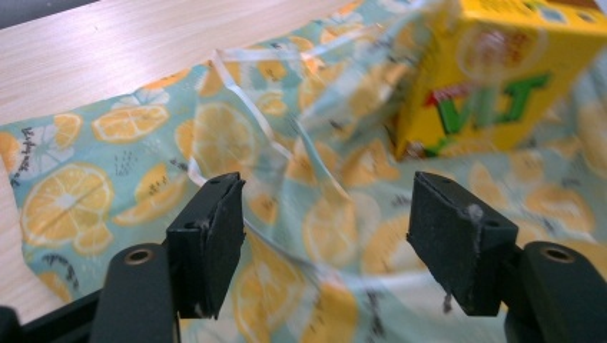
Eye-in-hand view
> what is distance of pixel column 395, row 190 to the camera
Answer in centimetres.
17.6 cm.
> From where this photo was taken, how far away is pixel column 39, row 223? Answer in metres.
0.168 m.
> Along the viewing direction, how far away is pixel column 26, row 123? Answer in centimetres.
21.7 cm.
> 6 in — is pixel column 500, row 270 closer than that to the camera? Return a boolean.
True
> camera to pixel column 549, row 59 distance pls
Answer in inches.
5.4 in.
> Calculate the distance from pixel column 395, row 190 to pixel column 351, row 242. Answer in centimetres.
4.2 cm.
